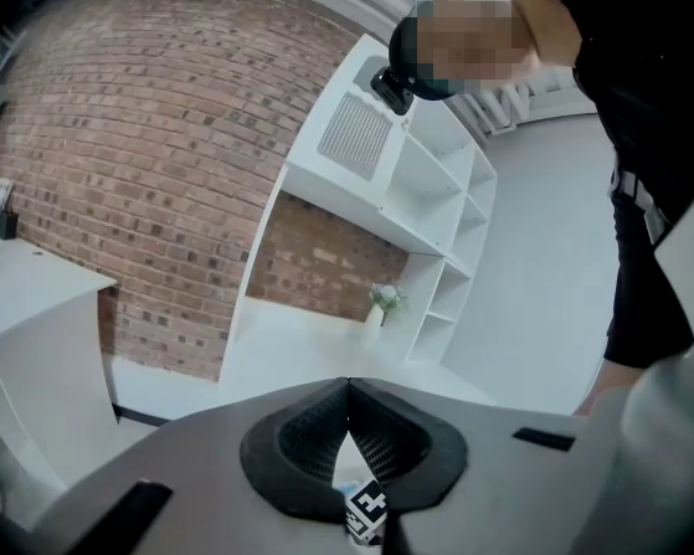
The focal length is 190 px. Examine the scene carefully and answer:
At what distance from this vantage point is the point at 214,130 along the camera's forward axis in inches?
20.56

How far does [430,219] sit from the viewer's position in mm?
855

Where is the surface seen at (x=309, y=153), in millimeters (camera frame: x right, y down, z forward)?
(-93, -315, 422)

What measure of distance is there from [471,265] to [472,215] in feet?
0.871

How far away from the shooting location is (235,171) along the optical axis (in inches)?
23.58

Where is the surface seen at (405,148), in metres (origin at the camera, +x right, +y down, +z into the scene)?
(0.218, -0.487, 0.612)

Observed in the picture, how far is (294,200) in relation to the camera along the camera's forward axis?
0.714m

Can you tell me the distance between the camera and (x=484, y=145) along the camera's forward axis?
123.8 cm

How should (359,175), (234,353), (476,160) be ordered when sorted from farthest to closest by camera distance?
(476,160), (359,175), (234,353)

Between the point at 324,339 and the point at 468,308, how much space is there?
0.789 metres

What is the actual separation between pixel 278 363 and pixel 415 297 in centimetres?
63.2

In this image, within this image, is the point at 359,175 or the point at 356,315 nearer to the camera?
the point at 359,175

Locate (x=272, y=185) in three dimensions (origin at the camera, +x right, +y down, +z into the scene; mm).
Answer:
(-293, -366, 673)

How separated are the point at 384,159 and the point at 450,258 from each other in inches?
19.51

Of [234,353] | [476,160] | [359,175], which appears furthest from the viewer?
[476,160]

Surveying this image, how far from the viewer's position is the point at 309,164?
42.7 centimetres

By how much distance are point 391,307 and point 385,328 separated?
0.605 ft

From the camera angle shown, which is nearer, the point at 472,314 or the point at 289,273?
the point at 289,273

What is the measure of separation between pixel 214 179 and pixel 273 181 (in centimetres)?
22.9

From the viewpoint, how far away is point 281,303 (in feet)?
2.535

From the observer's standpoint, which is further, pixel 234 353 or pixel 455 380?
pixel 455 380

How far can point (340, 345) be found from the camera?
2.363 feet

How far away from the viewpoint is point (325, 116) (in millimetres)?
416
